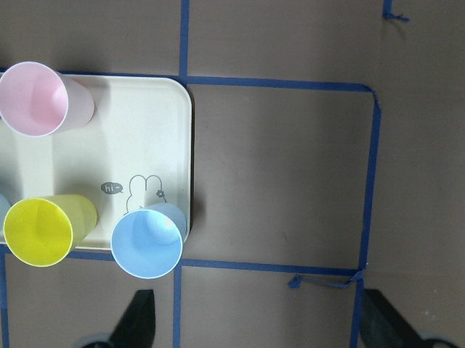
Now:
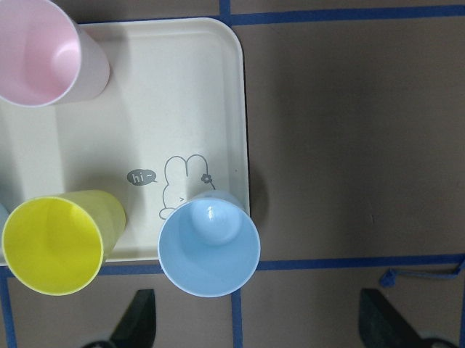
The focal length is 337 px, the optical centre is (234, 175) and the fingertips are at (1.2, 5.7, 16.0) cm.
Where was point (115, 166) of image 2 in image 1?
[92, 178]
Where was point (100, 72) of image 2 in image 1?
[87, 109]
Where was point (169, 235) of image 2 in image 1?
[122, 233]
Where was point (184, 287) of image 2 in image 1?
[127, 270]
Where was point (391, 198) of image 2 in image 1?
[300, 222]
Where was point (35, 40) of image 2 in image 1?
[40, 86]
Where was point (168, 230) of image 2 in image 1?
[122, 230]
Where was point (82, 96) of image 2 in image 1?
[72, 125]
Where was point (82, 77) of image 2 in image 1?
[71, 115]
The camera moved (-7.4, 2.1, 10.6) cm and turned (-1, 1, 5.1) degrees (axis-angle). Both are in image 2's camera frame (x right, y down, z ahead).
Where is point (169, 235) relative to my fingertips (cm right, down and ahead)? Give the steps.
Same point in image 1: (122, 233)
Lens distortion: small
With the camera's turn undone = (122, 233) rotated by (1, -1, -5.1) degrees = (121, 237)
Parallax in x = 121 - 169 = -48 px
Pixels from centre = 121 - 234 = -113 px
Depth = (focal length * move right - pixels from centre * move ahead) / parallax = (337 * (-7.4) - (-113) * 10.6) / (-48) = (-2493.8 - (-1197.8)) / (-48) = -1296 / (-48) = 27.0 cm
Right of the camera = (x - centre x) * depth / focal length = (169 - 234) * 27.0 / 337 = -5.2 cm
Down from the camera = (y - centre y) * depth / focal length = (235 - 175) * 27.0 / 337 = 4.8 cm
Offset = (right, down, depth) - fingertips = (-5.2, 4.8, 27.0) - (1.2, 5.7, 16.0) = (-6.4, -0.9, 11.0) cm
Between the fingers? no
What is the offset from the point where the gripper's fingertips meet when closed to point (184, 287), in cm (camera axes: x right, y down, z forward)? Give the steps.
Same point in image 1: (127, 270)
Lens distortion: small
With the camera's turn undone = (127, 270) rotated by (1, -1, -5.1) degrees = (130, 274)
Parallax in x = 130 - 184 = -54 px
Pixels from centre = 130 - 234 = -104 px
Depth = (focal length * move right - pixels from centre * move ahead) / parallax = (337 * (-7.4) - (-104) * 10.6) / (-54) = (-2493.8 - (-1102.4)) / (-54) = -1391.4 / (-54) = 25.8 cm
Right of the camera = (x - centre x) * depth / focal length = (184 - 234) * 25.8 / 337 = -3.8 cm
Down from the camera = (y - centre y) * depth / focal length = (287 - 175) * 25.8 / 337 = 8.6 cm
Offset = (right, down, depth) - fingertips = (-3.8, 8.6, 25.8) - (1.2, 5.7, 16.0) = (-5.0, 2.9, 9.8) cm
Between the fingers? no
